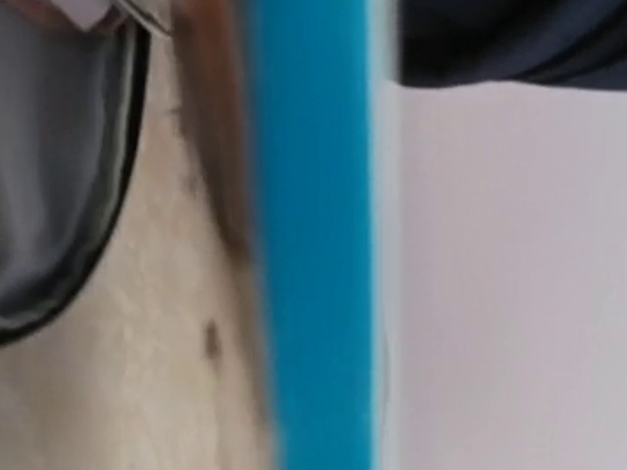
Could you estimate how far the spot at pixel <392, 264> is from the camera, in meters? Approx. 0.680 meters.
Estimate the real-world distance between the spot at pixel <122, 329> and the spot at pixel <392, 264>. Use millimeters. Approx. 335 millimeters.
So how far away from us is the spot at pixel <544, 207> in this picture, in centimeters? Approx. 63.8 centimeters.
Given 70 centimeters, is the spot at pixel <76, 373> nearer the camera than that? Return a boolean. True
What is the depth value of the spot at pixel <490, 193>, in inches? Approx. 25.9 inches.
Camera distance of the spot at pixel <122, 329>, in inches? Approx. 14.8 inches.
